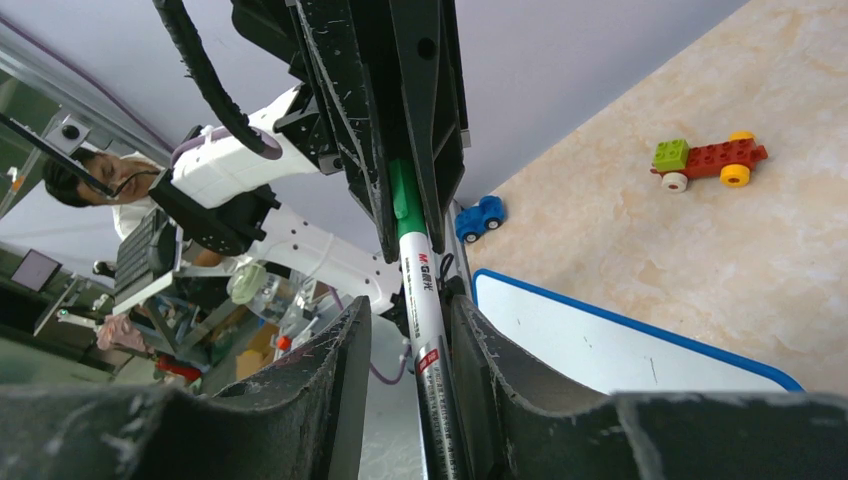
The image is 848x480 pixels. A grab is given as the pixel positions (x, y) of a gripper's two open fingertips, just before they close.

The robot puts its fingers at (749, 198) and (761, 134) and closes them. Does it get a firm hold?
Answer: No

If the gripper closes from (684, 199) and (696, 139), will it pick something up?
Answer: Yes

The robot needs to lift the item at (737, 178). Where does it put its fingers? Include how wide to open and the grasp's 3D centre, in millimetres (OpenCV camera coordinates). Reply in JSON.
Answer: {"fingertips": [[694, 140], [697, 187]], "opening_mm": 76, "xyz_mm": [329, -97, 519]}

